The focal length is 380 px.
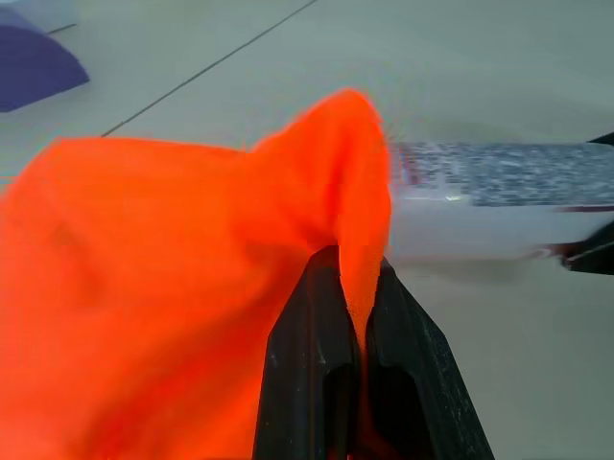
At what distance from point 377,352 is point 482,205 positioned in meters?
0.060

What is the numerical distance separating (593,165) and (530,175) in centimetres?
2.4

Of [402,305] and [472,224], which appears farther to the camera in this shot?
[472,224]

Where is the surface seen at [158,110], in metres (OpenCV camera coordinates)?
(-0.094, -0.077, 0.242)

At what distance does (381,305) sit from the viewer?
67 mm

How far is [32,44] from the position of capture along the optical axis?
0.711ft

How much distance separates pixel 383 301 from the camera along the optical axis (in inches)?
2.67

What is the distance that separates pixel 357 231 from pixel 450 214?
3.7 cm

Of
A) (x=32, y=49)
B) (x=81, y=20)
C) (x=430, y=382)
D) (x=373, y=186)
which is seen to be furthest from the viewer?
(x=81, y=20)

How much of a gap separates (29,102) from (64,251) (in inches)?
6.11

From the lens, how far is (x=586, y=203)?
0.108 meters

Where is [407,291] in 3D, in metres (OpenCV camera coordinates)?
(0.019, 0.011, 0.071)

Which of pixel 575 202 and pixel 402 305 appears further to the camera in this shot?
pixel 575 202

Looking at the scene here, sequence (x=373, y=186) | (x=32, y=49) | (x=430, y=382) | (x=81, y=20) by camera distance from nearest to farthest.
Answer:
1. (x=430, y=382)
2. (x=373, y=186)
3. (x=32, y=49)
4. (x=81, y=20)

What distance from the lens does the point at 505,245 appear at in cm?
11.3

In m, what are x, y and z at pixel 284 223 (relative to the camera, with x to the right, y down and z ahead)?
(-0.005, -0.002, 0.095)

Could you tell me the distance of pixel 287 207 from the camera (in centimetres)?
9.2

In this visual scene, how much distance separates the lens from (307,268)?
0.250ft

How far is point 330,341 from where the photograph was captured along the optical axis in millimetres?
63

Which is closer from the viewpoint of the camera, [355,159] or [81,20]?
[355,159]

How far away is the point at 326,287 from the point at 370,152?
0.123ft

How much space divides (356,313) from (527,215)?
2.68 inches

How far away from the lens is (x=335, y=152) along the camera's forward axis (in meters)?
0.091
